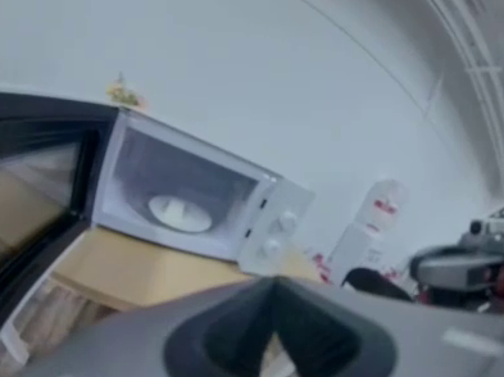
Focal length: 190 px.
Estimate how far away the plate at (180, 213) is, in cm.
42.3
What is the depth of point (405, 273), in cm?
208.7
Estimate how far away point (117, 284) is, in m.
0.234
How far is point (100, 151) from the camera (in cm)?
25.2
